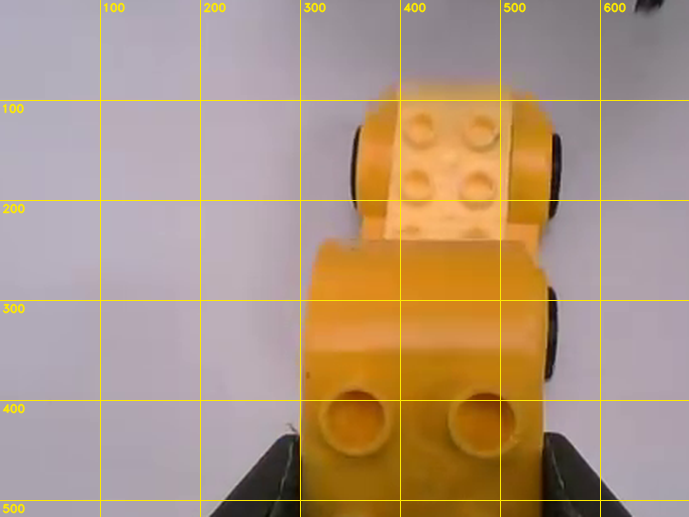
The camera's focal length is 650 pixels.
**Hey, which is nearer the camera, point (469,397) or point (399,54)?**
point (469,397)

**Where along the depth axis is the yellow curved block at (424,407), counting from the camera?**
roughly 83 millimetres

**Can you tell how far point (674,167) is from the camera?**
roughly 199 millimetres

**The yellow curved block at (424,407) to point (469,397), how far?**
roughly 6 millimetres

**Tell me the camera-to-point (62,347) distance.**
roughly 218 millimetres

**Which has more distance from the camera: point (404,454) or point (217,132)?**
point (217,132)

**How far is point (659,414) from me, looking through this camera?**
roughly 179 millimetres

